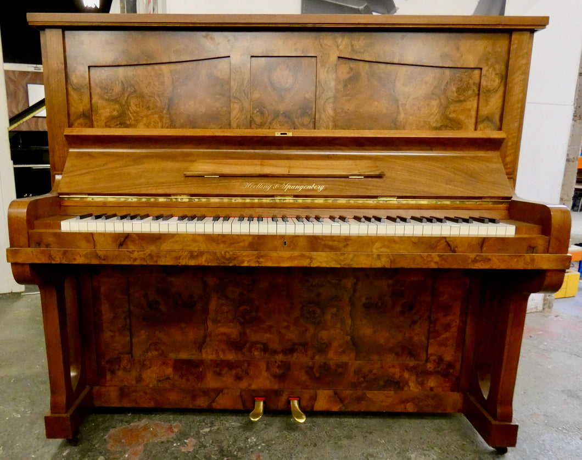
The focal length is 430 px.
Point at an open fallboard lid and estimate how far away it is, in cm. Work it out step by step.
Location: (285, 165)
Edges: (66, 165), (502, 168)
Apparent size = √((502 - 66)² + (168 - 165)²) = 436 px
Physical size ≈ 124.3 cm
Distance from the camera = focal length · physical size / apparent size = 430 · 124.3 / 436 = 122.6 cm
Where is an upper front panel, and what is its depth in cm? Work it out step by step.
Location: (288, 79)
Edges: (68, 79), (504, 79)
Apparent size = 504 - 68 = 436 px
Physical size ≈ 129.0 cm
Distance from the camera = focal length · physical size / apparent size = 430 · 129.0 / 436 = 127.2 cm
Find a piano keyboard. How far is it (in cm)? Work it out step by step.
Location: (294, 225)
Edges: (60, 225), (514, 228)
Apparent size = √((514 - 60)² + (228 - 225)²) = 454 px
Physical size ≈ 111.0 cm
Distance from the camera = focal length · physical size / apparent size = 430 · 111.0 / 454 = 105.1 cm
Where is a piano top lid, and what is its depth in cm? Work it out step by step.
Location: (281, 20)
Edges: (26, 16), (546, 23)
Apparent size = √((546 - 26)² + (23 - 16)²) = 520 px
Physical size ≈ 146.1 cm
Distance from the camera = focal length · physical size / apparent size = 430 · 146.1 / 520 = 120.8 cm
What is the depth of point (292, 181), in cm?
120.0
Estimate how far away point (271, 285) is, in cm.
129.9
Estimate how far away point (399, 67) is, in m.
1.258
